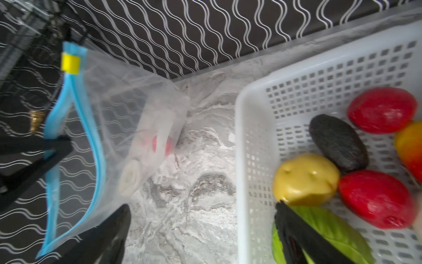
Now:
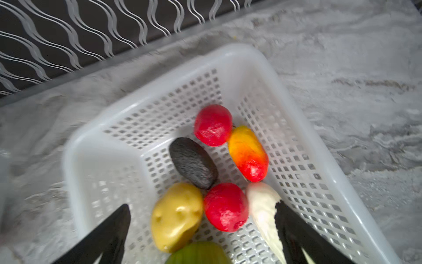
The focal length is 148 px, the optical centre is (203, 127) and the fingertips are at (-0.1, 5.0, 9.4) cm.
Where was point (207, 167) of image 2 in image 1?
[358, 146]
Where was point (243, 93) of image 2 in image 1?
out of view
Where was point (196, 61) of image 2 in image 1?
[393, 31]
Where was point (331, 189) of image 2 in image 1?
out of view
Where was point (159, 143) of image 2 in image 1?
[295, 119]
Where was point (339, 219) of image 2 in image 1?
out of view
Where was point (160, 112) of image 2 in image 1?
[317, 83]
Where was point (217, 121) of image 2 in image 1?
[395, 104]
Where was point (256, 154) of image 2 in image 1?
out of view
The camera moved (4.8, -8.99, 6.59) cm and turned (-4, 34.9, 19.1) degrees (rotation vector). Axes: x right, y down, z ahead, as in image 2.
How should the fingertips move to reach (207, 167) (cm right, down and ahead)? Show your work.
Same point in image 1: (358, 146)
Lens distortion: small
Without the rotation = (358, 146) rotated by (4, -34.9, -19.1) degrees = (231, 107)
Disparity in y = 107 - 167 = -60 px
Pixels from centre = 107 - 127 = -20 px
Depth = (focal length * move down - pixels from centre * move ahead) / disparity = (148 * (-8.99) - (-20) * 6.59) / (-60) = (-1330.52 - (-131.8)) / (-60) = -1198.72 / (-60) = 20.0 cm
Right of the camera: about 0.5 cm
Down from the camera: about 5.0 cm
Offset = (right, down, depth) - fingertips = (0.5, 5.0, 20.0) - (-0.1, 5.0, 9.4) = (0.6, 0.0, 10.6) cm
Between the fingers? no
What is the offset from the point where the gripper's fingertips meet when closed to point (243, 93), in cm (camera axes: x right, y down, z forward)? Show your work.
Same point in image 1: out of view, so can't triangulate
Depth: about 21.8 cm
Right of the camera: about 5.9 cm
Down from the camera: about -4.8 cm
Offset = (right, down, depth) - fingertips = (5.9, -4.8, 21.8) - (-0.1, 5.0, 9.4) = (6.0, -9.8, 12.4) cm
Between the fingers? no
